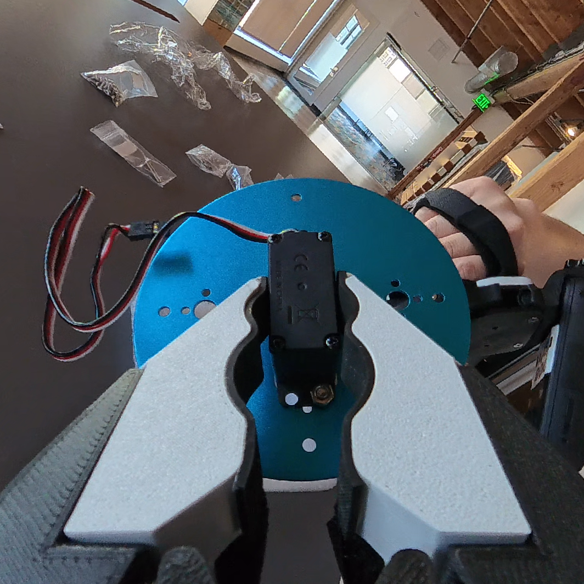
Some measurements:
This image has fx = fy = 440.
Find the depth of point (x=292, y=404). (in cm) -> Roughly 14.1 cm.
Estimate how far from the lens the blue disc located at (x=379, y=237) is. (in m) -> Roughly 0.170 m.
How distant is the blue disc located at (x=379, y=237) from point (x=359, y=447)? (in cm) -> Roughly 10.9 cm.
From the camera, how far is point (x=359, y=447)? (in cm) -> Roughly 7.5 cm.
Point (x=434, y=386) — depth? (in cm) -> Roughly 8.7 cm.
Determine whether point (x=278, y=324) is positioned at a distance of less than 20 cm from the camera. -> Yes.
